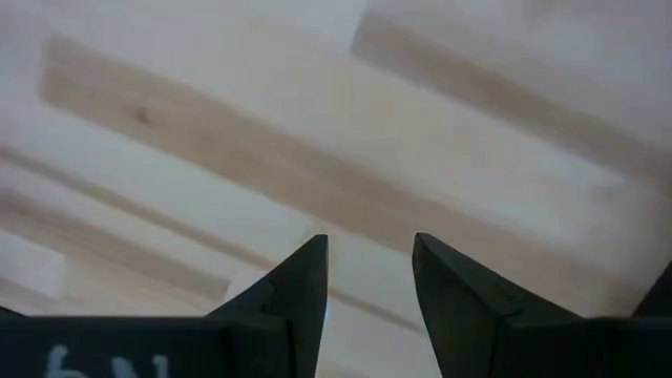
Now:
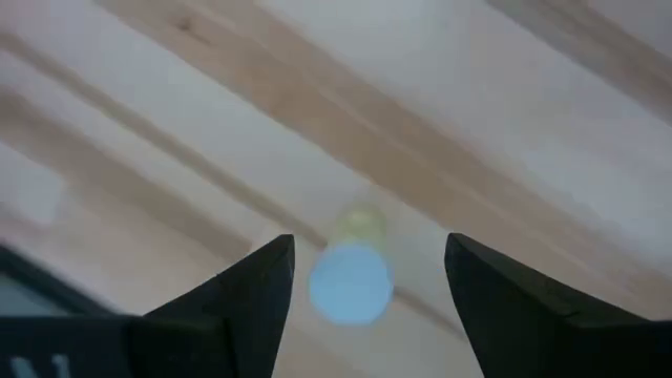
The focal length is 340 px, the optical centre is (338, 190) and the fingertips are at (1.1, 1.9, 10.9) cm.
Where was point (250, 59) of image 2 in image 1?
[202, 137]
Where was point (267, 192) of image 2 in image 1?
[237, 240]
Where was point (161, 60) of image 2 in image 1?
[131, 149]
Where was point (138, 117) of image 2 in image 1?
[120, 197]
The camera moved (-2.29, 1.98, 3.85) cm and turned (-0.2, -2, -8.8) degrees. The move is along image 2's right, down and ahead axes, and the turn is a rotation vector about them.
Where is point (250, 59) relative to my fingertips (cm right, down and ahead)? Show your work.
In image 1: (202, 137)
Lens distortion: small
Without the rotation = (202, 137) rotated by (0.2, 2, 8.8) degrees = (225, 117)
Disparity in y = 117 - 59 = 58 px
Pixels from centre = 117 - 190 = -73 px
Depth = (focal length * move down - pixels from centre * move ahead) / disparity = (340 * 1.98 - (-73) * 3.85) / 58 = (673.2 - (-281.05)) / 58 = 954.25 / 58 = 16.5 cm
Right of the camera = (x - centre x) * depth / focal length = (250 - 338) * 16.5 / 340 = -4.3 cm
Down from the camera = (y - centre y) * depth / focal length = (59 - 190) * 16.5 / 340 = -6.4 cm
Offset = (right, down, depth) - fingertips = (-4.3, -6.4, 16.5) - (1.1, 1.9, 10.9) = (-5.4, -8.3, 5.6) cm
If I closed now, would that point be between the fingertips? no
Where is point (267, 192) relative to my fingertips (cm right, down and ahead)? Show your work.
In image 1: (237, 240)
Lens distortion: small
Without the rotation = (237, 240) rotated by (0.2, 2, 8.8) degrees = (244, 223)
Disparity in y = 223 - 192 = 31 px
Pixels from centre = 223 - 190 = 33 px
Depth = (focal length * move down - pixels from centre * move ahead) / disparity = (340 * 1.98 - 33 * 3.85) / 31 = (673.2 - 127.05) / 31 = 546.15 / 31 = 17.6 cm
Right of the camera = (x - centre x) * depth / focal length = (267 - 338) * 17.6 / 340 = -3.7 cm
Down from the camera = (y - centre y) * depth / focal length = (192 - 190) * 17.6 / 340 = 0.1 cm
Offset = (right, down, depth) - fingertips = (-3.7, 0.1, 17.6) - (1.1, 1.9, 10.9) = (-4.8, -1.8, 6.7) cm
If I closed now, would that point be between the fingertips? no
